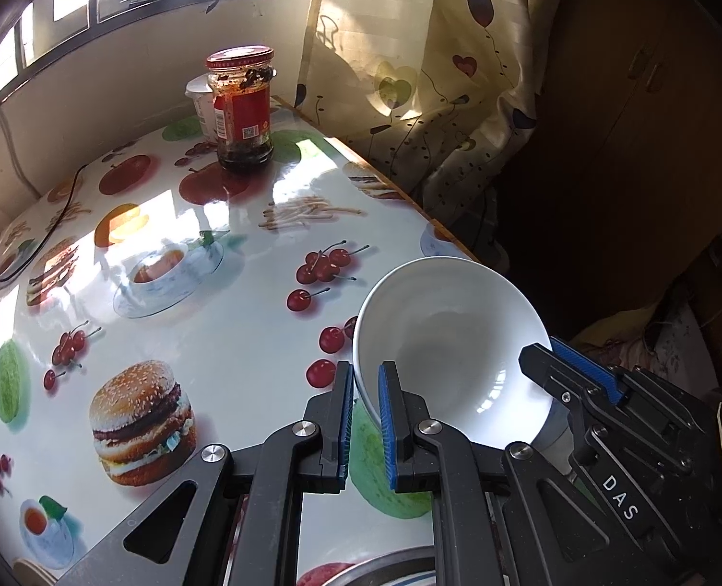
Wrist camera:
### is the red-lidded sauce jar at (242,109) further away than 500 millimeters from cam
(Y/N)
N.

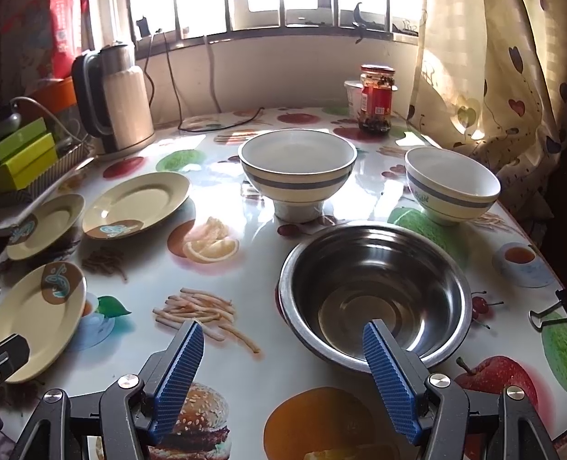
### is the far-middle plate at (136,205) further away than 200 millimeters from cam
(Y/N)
Y.

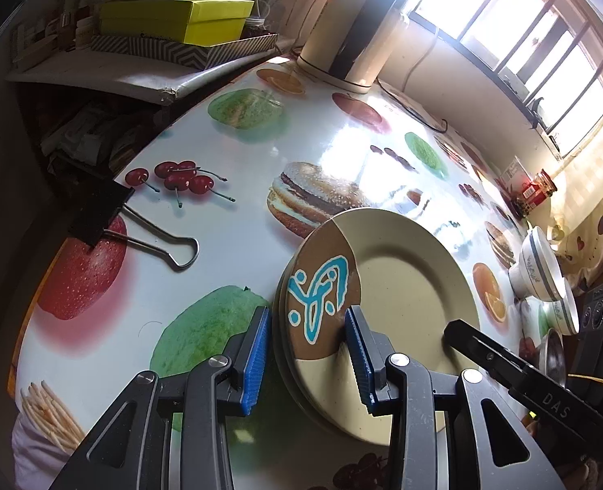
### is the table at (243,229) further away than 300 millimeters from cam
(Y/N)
N.

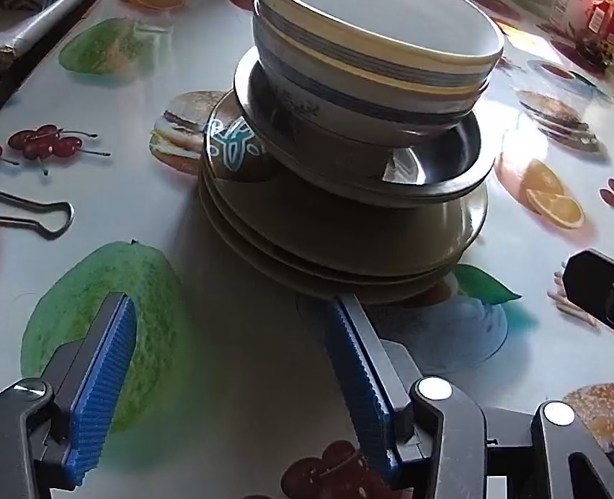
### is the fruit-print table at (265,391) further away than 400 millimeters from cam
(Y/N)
N.

